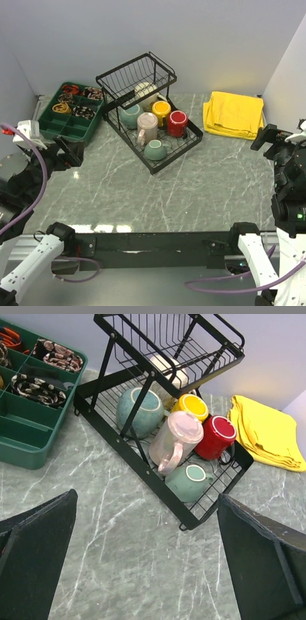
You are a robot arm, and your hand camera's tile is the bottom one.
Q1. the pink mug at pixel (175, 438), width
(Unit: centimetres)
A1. The pink mug at pixel (175, 438): about 8.1 centimetres.

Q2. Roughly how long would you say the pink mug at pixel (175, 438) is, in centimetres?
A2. around 13.9 centimetres

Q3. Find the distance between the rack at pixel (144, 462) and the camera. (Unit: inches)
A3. It's 20.4 inches away.

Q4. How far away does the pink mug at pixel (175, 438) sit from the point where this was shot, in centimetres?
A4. It's about 50.8 centimetres away.

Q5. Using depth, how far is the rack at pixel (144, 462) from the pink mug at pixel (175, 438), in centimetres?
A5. Just about 8.1 centimetres.

